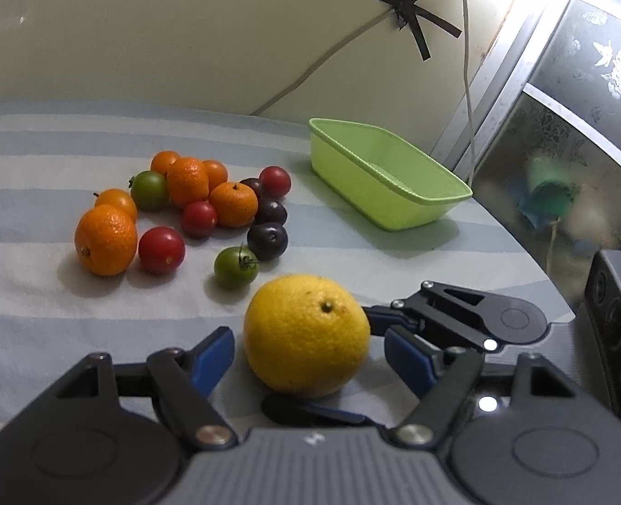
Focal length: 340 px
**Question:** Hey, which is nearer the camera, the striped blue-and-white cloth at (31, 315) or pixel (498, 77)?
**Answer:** striped blue-and-white cloth at (31, 315)

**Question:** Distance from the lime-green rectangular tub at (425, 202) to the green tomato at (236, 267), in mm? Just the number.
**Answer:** 186

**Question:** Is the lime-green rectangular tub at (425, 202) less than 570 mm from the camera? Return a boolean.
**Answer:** True

